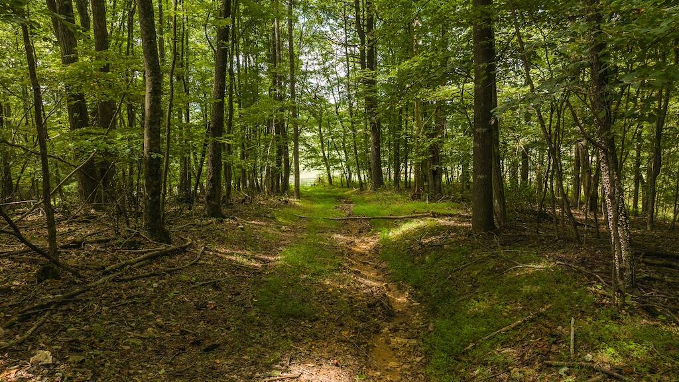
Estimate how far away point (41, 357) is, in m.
3.19
